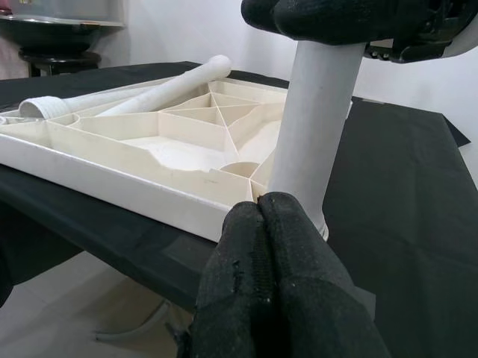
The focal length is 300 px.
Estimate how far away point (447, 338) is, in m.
0.17
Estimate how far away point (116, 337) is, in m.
0.80
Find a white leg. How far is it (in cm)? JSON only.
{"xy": [326, 70], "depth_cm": 14.4}
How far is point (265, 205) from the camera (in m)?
0.08
